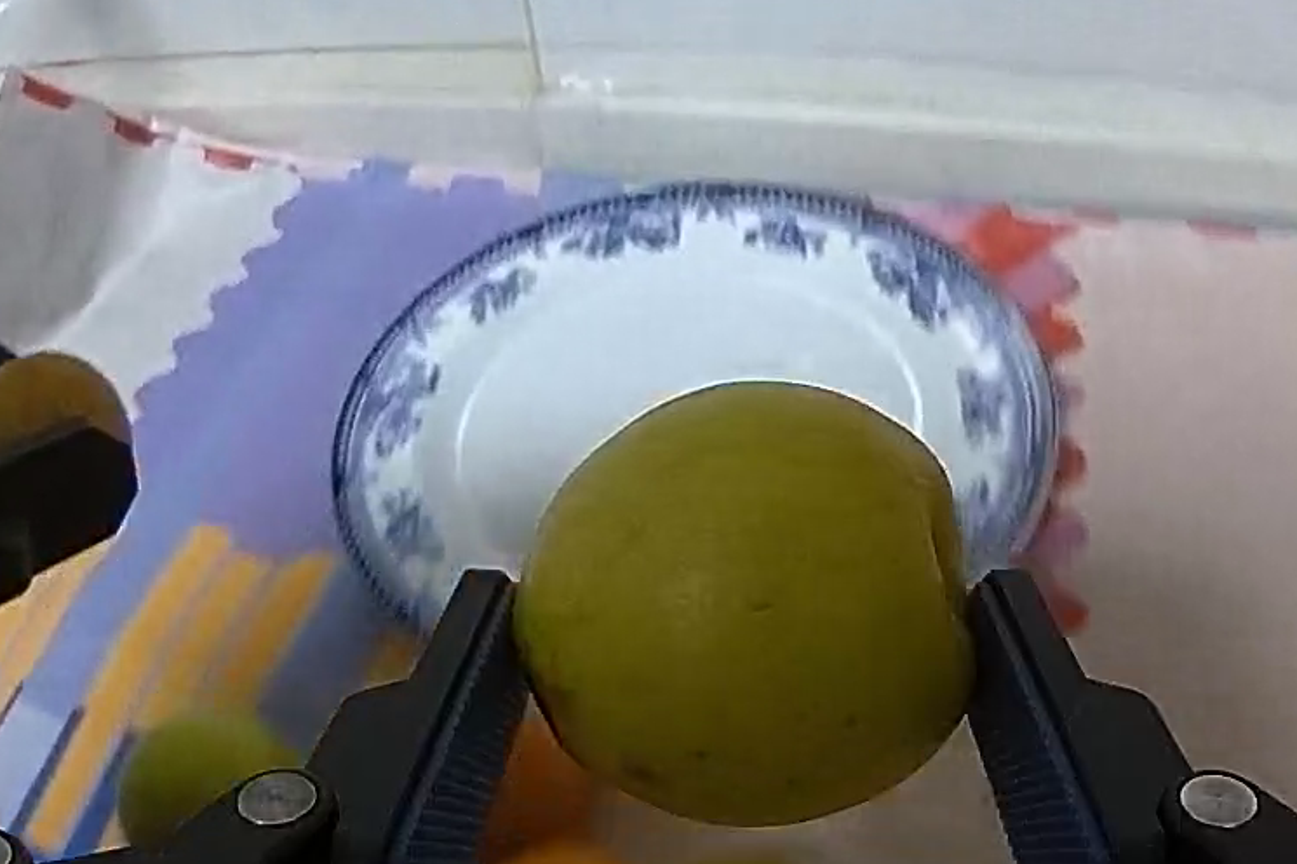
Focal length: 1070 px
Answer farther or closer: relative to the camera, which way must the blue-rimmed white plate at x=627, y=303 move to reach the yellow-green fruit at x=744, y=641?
closer
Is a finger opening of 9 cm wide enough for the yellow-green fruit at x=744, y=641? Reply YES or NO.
YES
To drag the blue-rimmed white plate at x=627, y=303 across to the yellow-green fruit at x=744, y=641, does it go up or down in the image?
down
